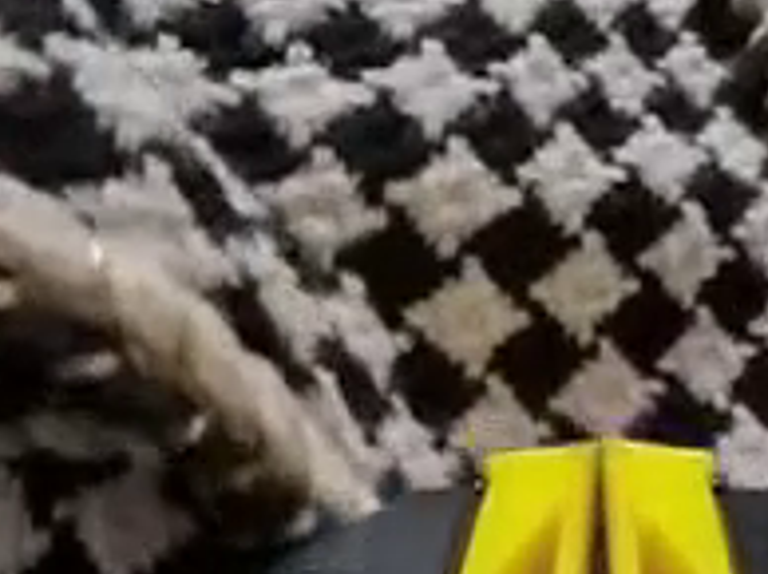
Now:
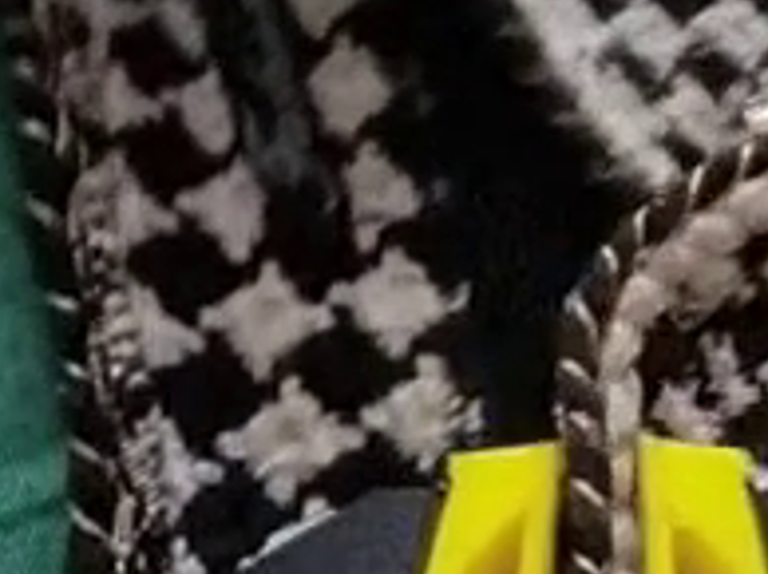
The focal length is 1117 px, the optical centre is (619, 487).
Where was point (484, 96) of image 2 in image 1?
out of view
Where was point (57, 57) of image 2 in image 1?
moved
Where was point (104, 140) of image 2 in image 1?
moved
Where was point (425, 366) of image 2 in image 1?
out of view
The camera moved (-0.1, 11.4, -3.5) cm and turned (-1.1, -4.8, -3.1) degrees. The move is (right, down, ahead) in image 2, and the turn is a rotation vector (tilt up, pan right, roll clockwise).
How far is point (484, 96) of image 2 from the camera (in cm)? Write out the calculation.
Same point in image 1: out of view, so can't triangulate
Depth by eye ~ 22.6 cm
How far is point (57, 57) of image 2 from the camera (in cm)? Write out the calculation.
Same point in image 1: it moved, so can't triangulate
Depth by eye ~ 18.5 cm
